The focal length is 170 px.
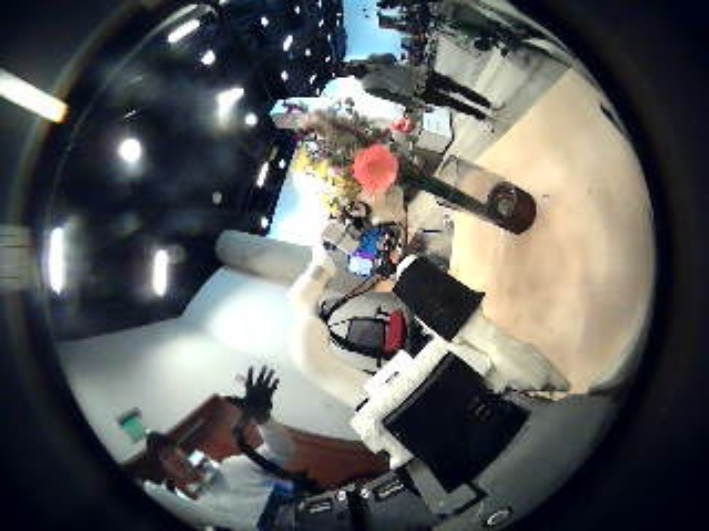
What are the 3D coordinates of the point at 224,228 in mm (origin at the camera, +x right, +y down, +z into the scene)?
(-2410, -635, 2737)

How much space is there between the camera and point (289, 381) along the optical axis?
142.5 centimetres

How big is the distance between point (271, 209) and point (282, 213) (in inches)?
13.09

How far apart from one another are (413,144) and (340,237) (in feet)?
8.697

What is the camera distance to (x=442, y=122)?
1882 millimetres

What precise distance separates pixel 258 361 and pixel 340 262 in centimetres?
182.5

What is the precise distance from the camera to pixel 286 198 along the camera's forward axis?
4150 mm

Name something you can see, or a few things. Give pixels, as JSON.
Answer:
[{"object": "vase", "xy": [515, 206]}, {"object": "bouquet", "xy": [382, 167]}]

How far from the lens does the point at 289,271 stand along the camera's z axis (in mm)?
2533

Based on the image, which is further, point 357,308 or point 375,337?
point 357,308

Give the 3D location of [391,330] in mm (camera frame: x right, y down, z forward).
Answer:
(515, 855, 1944)

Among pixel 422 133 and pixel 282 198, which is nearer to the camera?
pixel 422 133

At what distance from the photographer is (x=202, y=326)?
1700 millimetres

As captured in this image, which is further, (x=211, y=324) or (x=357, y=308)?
(x=357, y=308)

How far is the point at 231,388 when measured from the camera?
1162 millimetres

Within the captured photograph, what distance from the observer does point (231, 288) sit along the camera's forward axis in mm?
2384

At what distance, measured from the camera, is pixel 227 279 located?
2.519 m

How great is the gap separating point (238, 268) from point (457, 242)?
3.235 m
